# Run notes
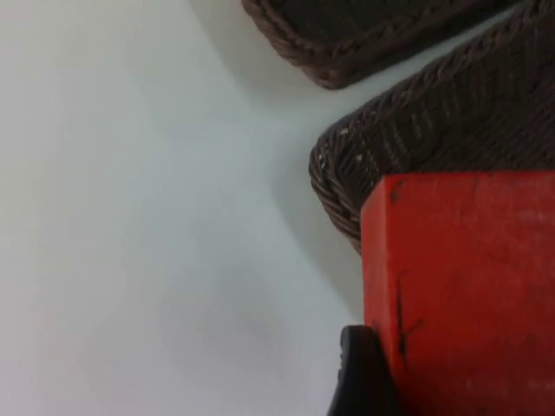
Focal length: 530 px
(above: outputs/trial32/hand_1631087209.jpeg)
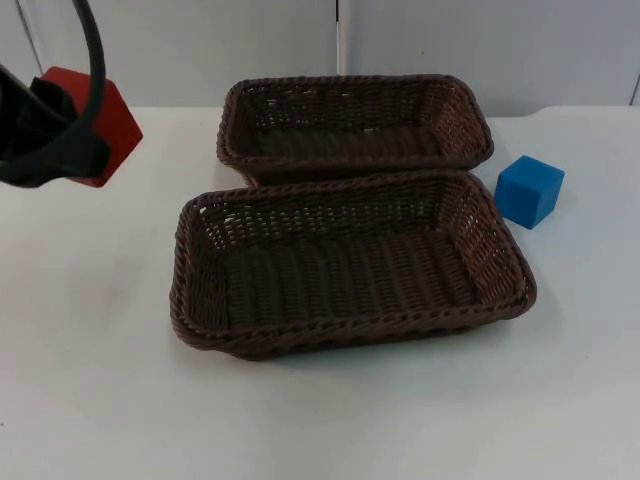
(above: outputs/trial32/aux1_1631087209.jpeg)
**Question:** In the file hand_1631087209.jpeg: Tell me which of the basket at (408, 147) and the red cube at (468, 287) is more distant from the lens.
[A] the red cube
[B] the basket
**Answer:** [B]

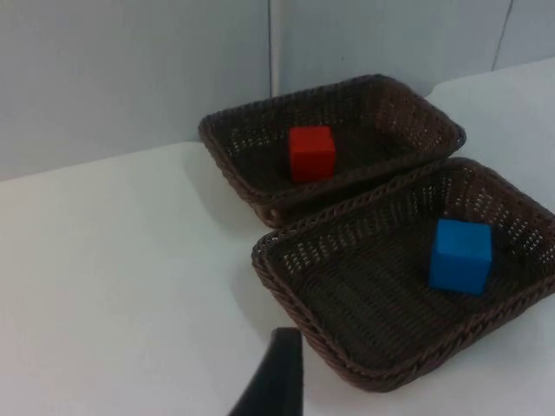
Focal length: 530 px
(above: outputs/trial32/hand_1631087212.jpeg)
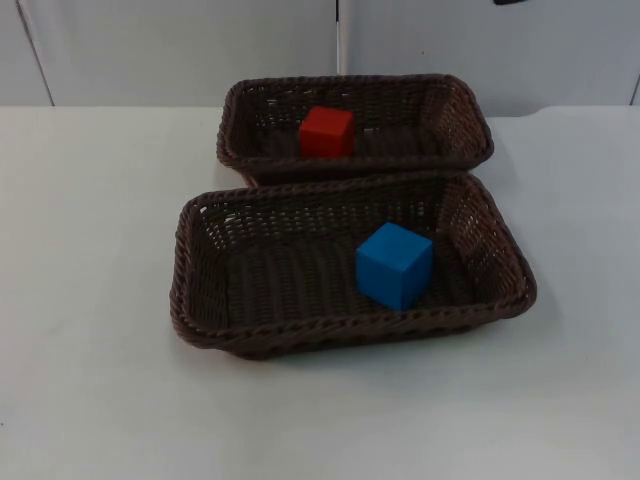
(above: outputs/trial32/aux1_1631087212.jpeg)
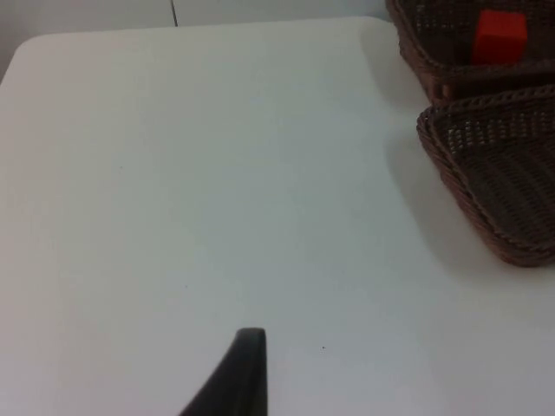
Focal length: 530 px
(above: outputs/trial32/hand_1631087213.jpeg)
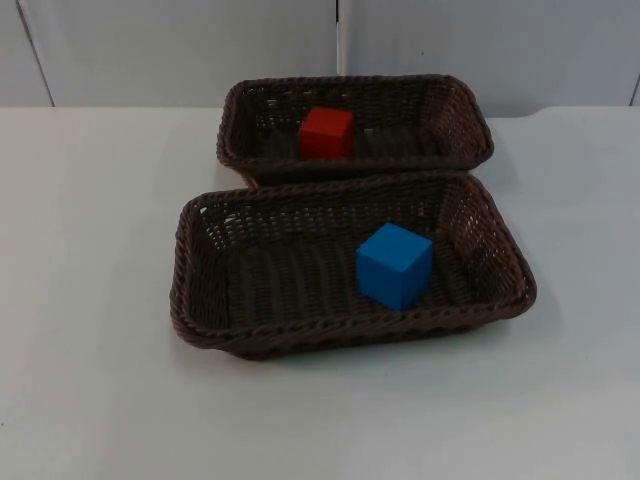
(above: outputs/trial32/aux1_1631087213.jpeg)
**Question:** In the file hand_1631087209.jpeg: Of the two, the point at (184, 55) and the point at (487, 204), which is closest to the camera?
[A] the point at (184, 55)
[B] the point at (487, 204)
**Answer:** [B]

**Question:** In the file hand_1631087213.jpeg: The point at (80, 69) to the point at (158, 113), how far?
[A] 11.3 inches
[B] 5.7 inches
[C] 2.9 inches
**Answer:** [B]

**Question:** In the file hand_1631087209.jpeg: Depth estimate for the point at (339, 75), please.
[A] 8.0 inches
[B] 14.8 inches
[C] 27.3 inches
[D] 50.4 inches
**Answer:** [B]

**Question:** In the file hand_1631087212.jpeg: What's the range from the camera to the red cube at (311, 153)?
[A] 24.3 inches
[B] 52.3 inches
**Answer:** [A]

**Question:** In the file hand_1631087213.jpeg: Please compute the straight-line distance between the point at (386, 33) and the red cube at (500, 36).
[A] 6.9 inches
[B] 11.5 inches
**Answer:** [A]

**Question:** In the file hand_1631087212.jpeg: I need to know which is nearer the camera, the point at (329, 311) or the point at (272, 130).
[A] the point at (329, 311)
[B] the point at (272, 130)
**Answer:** [A]

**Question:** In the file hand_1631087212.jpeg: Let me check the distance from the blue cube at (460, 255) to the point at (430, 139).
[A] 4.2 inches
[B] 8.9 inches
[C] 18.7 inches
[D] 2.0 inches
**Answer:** [B]

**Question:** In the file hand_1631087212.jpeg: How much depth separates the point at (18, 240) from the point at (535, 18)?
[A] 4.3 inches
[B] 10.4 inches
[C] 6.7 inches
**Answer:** [B]

